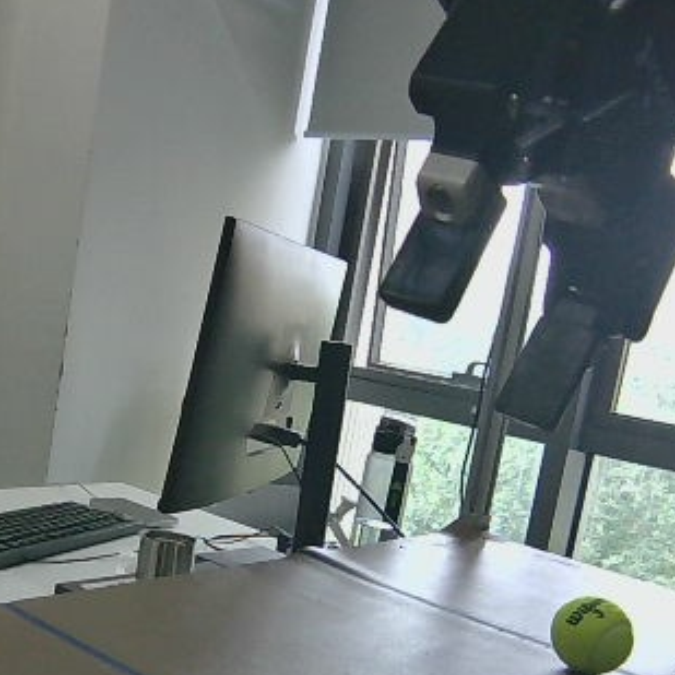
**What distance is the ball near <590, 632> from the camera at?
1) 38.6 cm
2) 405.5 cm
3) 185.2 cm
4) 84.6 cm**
4

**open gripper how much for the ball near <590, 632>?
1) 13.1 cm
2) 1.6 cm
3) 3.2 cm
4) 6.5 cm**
4

